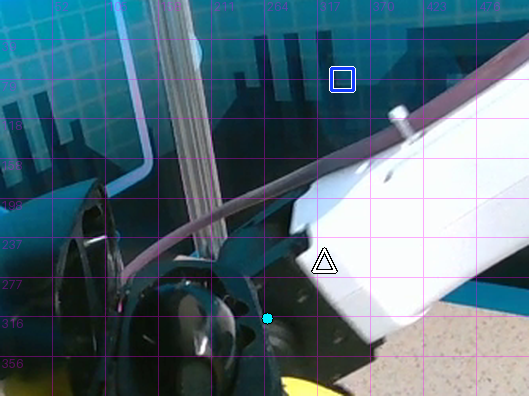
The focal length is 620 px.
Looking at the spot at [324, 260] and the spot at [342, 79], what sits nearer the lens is the spot at [324, 260].
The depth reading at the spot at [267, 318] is 24.2 cm.
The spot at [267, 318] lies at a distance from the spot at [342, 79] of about 55.0 cm.
